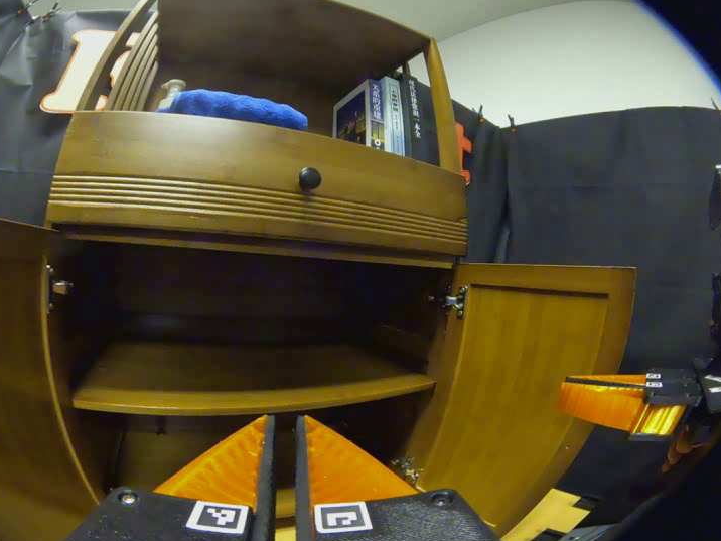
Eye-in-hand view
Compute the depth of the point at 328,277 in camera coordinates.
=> approx. 69.1 centimetres
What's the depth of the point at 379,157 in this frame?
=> approx. 39.5 centimetres
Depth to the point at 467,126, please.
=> approx. 107.6 centimetres
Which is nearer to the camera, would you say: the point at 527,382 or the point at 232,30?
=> the point at 527,382
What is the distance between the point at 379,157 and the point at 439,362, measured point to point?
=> approx. 35.9 centimetres
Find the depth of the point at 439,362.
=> approx. 49.3 centimetres
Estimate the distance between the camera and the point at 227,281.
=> approx. 60.1 centimetres
